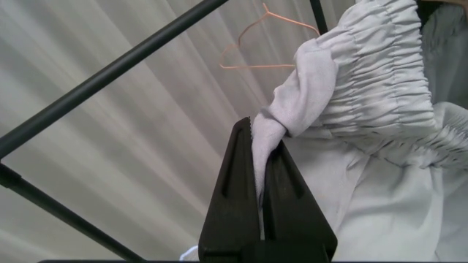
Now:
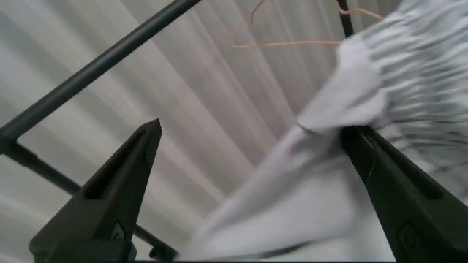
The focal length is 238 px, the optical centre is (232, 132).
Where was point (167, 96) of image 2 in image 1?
[158, 113]
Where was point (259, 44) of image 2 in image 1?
[247, 64]
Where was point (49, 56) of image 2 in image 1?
[40, 75]
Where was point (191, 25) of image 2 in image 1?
[183, 46]
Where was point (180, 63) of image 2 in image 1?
[171, 81]
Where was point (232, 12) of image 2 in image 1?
[221, 33]
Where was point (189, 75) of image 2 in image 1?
[180, 93]
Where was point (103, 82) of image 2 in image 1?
[94, 101]
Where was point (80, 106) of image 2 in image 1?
[70, 124]
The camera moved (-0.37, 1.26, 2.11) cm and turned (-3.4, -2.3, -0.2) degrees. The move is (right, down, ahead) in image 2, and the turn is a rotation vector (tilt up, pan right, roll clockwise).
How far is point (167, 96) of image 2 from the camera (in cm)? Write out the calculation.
In image 1: (158, 113)
Lens distortion: small
Corrected for the turn = (158, 113) rotated by (3.4, 2.3, 0.2) degrees = (168, 99)
Disparity in y = 99 - 96 = 3 px, too small to triangulate
Depth: about 104.1 cm
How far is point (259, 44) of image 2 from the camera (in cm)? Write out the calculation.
In image 1: (247, 64)
Lens distortion: small
Corrected for the turn = (247, 64) rotated by (3.4, 2.3, 0.2) degrees = (257, 48)
Disparity in y = 48 - 44 = 4 px, too small to triangulate
Depth: about 114.2 cm
